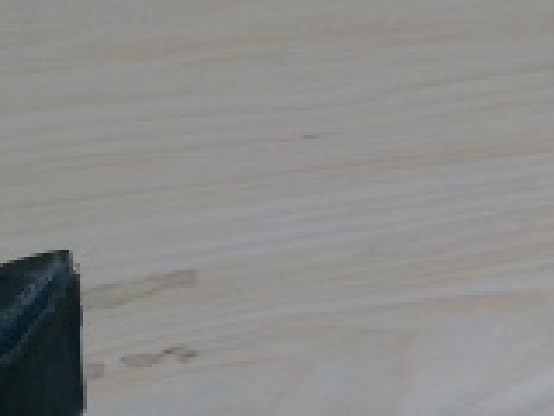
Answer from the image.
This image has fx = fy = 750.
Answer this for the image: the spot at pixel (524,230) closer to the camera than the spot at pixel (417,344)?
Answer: No.
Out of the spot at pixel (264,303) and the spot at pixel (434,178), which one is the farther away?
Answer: The spot at pixel (434,178).
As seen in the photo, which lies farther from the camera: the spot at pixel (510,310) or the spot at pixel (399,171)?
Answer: The spot at pixel (399,171).
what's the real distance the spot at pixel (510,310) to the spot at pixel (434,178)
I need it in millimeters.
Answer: Roughly 61 mm.
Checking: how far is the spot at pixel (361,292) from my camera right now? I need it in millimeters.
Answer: Roughly 217 mm.
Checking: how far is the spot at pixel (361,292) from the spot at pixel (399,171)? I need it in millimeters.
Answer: Roughly 61 mm.
